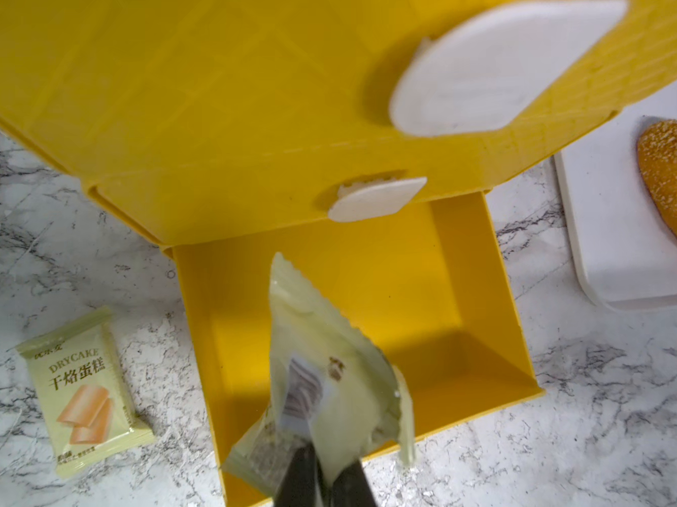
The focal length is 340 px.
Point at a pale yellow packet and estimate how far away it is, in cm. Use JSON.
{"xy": [96, 427], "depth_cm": 19.8}
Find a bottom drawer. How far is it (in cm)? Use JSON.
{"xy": [410, 273], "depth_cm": 25.5}
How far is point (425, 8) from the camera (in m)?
0.06
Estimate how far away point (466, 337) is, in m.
0.25
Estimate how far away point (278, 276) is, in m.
0.10
